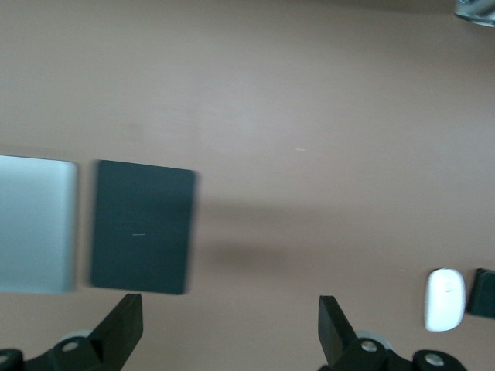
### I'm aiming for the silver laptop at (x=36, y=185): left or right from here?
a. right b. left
b

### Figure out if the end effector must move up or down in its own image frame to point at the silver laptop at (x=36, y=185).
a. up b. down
a

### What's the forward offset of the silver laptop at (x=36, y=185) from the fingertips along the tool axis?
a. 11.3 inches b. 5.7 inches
a

